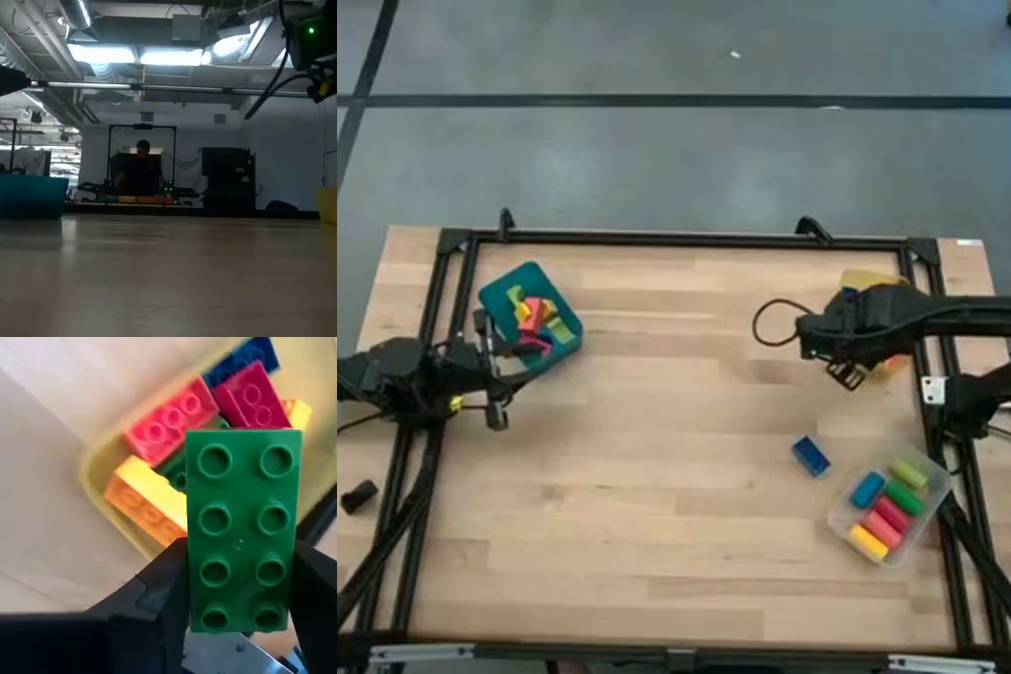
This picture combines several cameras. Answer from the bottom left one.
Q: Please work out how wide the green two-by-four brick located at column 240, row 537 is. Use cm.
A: about 3.1 cm
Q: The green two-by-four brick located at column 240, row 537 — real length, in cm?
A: about 6.2 cm
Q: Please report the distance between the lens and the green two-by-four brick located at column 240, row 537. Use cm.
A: about 8.8 cm
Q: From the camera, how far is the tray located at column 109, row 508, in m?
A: about 0.214 m
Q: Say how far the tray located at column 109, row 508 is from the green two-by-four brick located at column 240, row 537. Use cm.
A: about 15.0 cm
